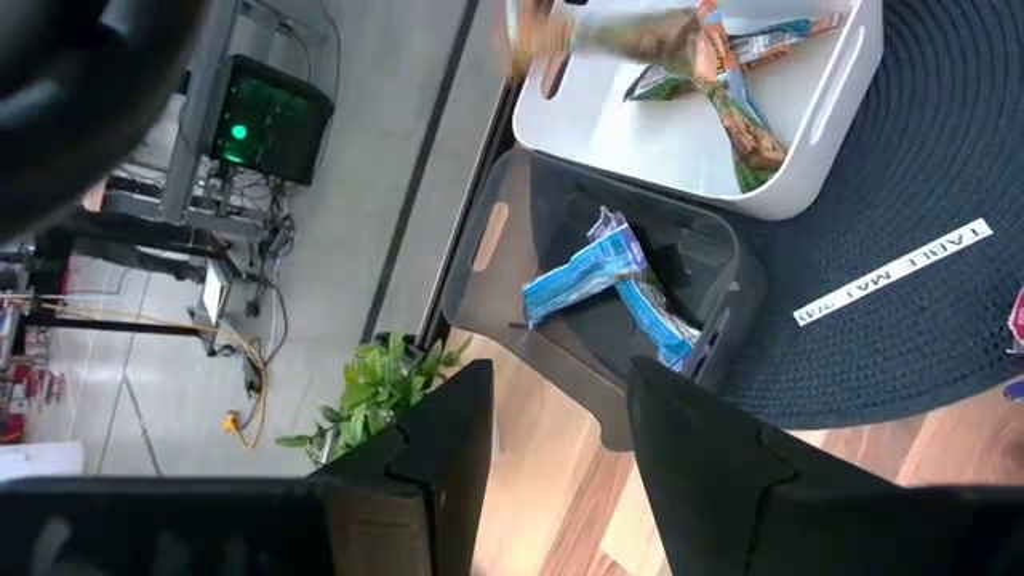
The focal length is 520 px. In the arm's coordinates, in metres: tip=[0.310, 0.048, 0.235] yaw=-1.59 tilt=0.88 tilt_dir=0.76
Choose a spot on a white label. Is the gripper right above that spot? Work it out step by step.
White label: pixel (944, 247)
Where the gripper would land: (818, 403)
Gap right in the image: about 0.068 m
Gap up in the image: about 0.076 m
Image right, in the arm's axes = (cos(yaw), sin(yaw)) = (cos(-1.59), sin(-1.59)) = (-0.019, -1.000)
Image up, in the arm's axes = (-sin(yaw), cos(yaw)) = (1.000, -0.019)
Move = gap right * image right + gap up * image up = 0.068 * (-0.019, -1.000) + 0.076 * (1.000, -0.019) = (0.075, -0.069) m
New position = tip + move = (0.310, 0.048) + (0.075, -0.069) = (0.385, -0.021) m
Distance to move = sqrt(0.075^2 + (-0.069)^2) = 0.102 m
Lined up (within 0.02 m)? 0.102 >= 0.02, so no
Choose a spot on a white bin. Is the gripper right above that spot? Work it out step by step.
White bin: pixel (656, 143)
Where the gripper would land: (818, 403)
Gap right in the image: about -0.081 m
Gap up in the image: about 0.186 m
Image right, in the arm's axes = (cos(yaw), sin(yaw)) = (cos(-1.59), sin(-1.59)) = (-0.019, -1.000)
Image up, in the arm's axes = (-sin(yaw), cos(yaw)) = (1.000, -0.019)
Move = gap right * image right + gap up * image up = -0.081 * (-0.019, -1.000) + 0.186 * (1.000, -0.019) = (0.188, 0.077) m
New position = tip + move = (0.310, 0.048) + (0.188, 0.077) = (0.498, 0.125) m
Distance to move = sqrt(0.188^2 + 0.077^2) = 0.203 m
Lined up (within 0.02 m)? 0.203 >= 0.02, so no
